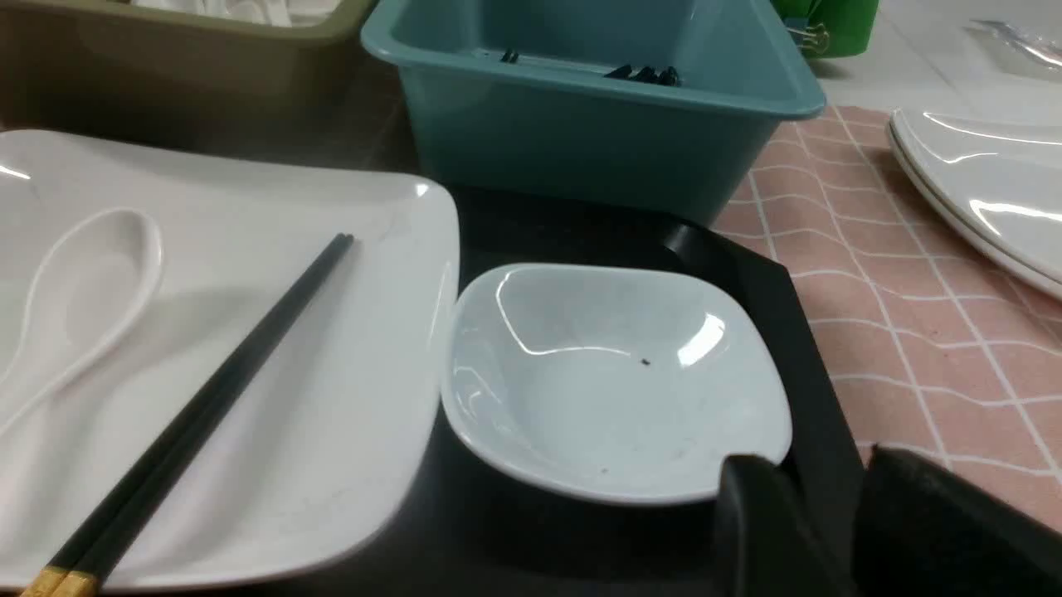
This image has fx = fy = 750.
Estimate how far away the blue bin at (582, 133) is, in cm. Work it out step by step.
Real size: about 19.4 cm
Edges: (409, 113), (819, 113)
Size in the image = 819 - 409 = 410 px
Distance = focal length * real size / size in the image = 750 * 19.4 / 410 = 35.5 cm
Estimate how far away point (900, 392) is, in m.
0.326
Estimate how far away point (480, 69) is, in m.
0.336
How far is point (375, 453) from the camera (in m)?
0.272
